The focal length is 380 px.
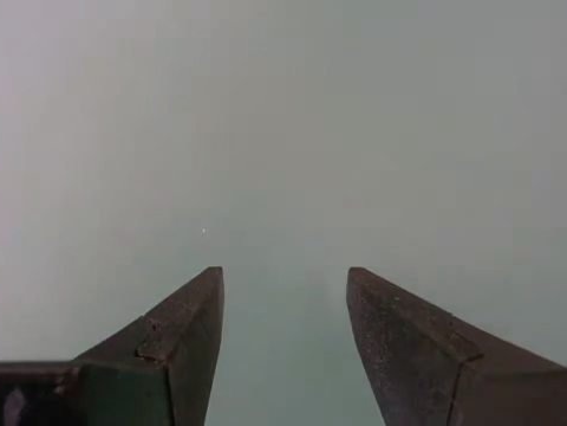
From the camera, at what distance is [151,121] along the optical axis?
14.9 cm

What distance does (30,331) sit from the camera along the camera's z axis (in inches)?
5.13

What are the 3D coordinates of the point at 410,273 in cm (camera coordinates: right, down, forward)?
(4.4, 2.1, 13.8)

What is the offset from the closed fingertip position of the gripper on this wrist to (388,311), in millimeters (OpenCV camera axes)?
(21, 0, -28)

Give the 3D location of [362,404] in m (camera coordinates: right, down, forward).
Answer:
(0.026, 0.064, 0.129)

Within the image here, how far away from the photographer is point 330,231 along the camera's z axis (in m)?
0.14

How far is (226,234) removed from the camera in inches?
5.50

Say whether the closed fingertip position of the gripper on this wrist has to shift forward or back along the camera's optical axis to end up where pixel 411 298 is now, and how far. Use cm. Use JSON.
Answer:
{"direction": "back", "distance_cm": 2.4}

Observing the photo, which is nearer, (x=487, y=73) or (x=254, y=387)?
(x=254, y=387)

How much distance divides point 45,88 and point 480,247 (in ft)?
0.59

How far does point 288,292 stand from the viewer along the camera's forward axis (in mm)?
136

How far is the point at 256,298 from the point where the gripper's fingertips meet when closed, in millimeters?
29

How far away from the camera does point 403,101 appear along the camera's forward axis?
15.3cm

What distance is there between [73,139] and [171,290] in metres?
0.07

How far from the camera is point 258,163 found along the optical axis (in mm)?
146

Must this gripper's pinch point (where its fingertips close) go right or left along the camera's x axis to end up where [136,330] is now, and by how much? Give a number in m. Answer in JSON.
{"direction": "left", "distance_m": 0.027}

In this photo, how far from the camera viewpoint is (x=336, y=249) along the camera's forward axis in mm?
140

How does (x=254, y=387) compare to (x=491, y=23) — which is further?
(x=491, y=23)

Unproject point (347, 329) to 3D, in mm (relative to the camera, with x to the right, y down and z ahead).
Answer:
(22, 40, 134)

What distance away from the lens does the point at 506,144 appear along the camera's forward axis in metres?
0.15

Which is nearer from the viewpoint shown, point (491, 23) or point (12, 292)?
point (12, 292)

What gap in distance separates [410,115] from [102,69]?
126mm

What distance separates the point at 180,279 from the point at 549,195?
0.14m

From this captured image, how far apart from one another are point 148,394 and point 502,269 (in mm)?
130

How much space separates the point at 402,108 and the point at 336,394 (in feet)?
0.35
